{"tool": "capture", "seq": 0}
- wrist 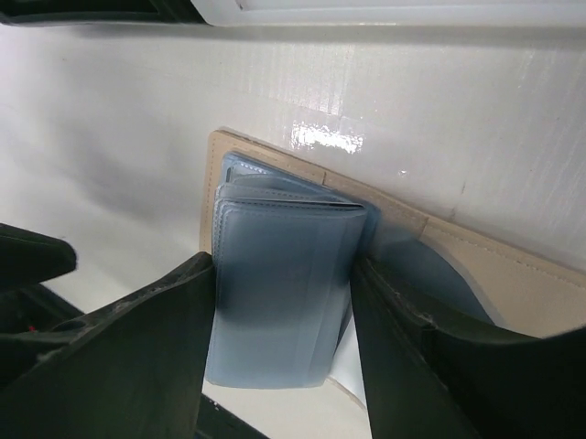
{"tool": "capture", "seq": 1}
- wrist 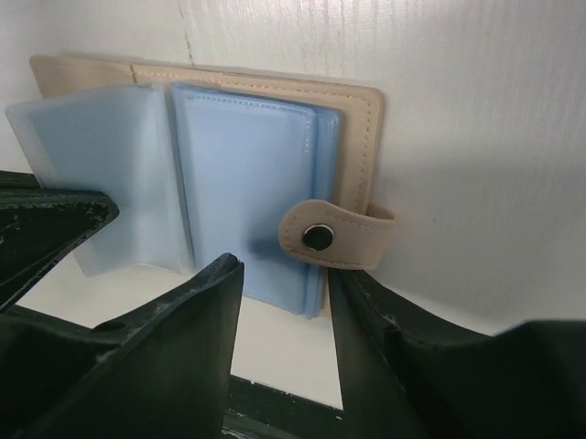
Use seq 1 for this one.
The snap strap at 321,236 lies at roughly 118 mm from the camera.
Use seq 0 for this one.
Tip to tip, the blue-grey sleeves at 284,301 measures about 96 mm.
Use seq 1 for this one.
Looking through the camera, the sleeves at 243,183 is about 144 mm away.
